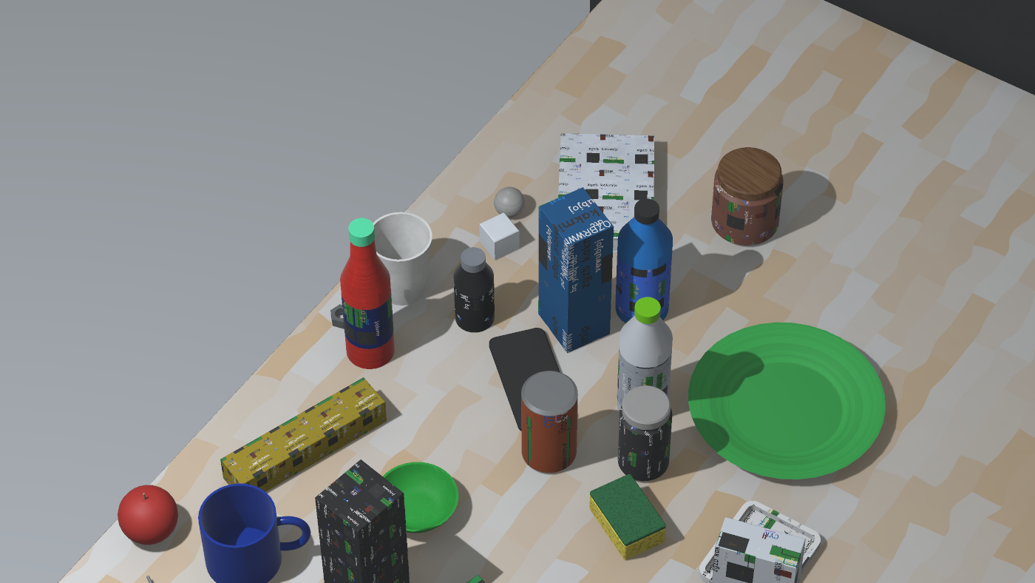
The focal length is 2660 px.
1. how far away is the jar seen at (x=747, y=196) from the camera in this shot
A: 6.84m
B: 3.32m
B
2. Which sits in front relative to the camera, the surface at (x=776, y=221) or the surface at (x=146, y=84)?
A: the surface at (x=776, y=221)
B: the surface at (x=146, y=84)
A
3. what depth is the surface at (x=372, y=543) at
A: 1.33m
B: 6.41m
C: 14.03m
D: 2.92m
D
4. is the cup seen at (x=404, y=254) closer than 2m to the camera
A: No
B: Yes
A
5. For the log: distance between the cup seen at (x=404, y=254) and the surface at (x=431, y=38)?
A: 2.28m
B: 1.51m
B
